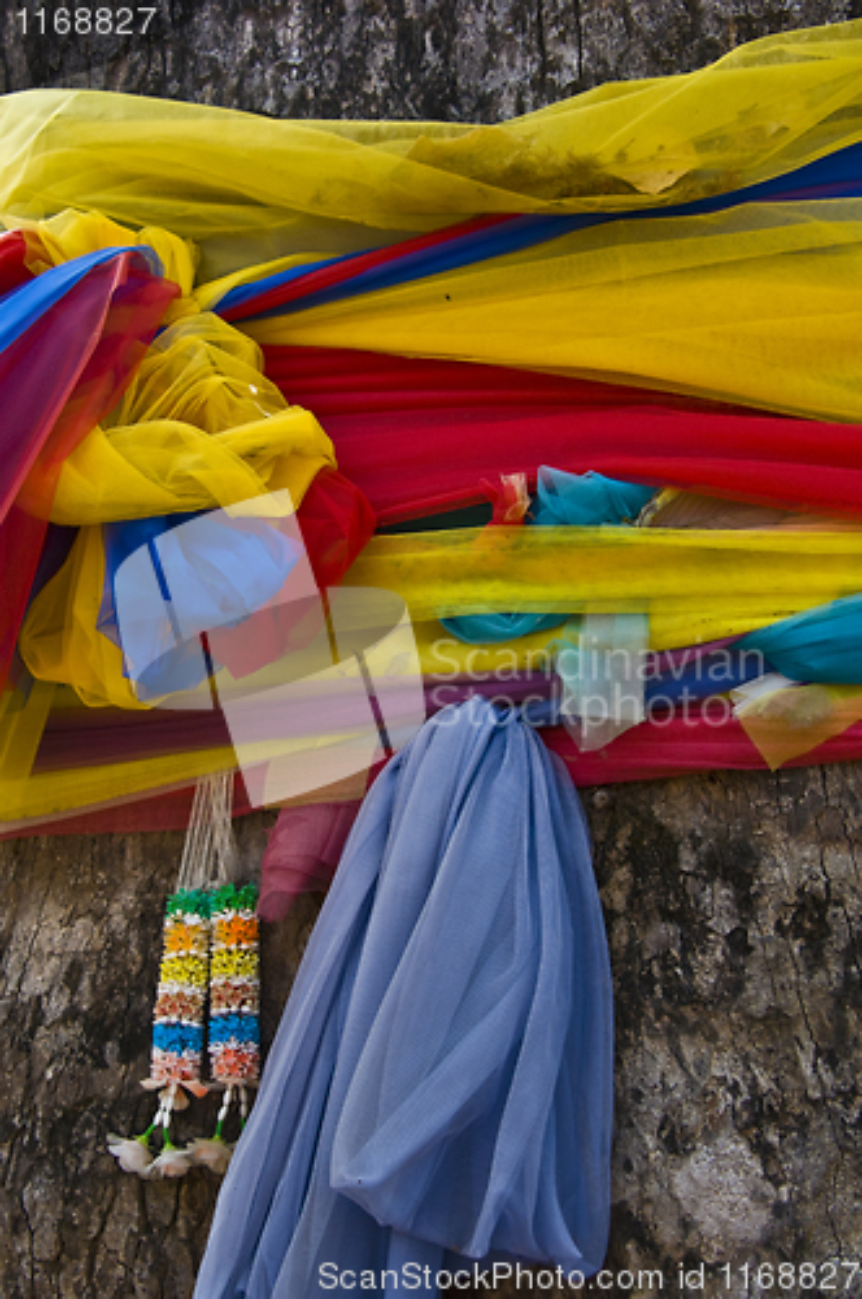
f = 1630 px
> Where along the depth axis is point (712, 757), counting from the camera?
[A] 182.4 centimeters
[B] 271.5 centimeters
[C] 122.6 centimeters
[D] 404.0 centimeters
C
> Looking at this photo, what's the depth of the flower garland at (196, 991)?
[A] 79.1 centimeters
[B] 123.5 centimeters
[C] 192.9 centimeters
B
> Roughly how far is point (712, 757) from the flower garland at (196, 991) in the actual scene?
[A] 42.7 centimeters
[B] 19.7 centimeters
A
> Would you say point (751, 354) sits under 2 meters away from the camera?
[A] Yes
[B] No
A
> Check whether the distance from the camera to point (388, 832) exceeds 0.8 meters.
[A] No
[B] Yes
B
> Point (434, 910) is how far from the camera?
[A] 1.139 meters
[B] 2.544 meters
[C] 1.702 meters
A
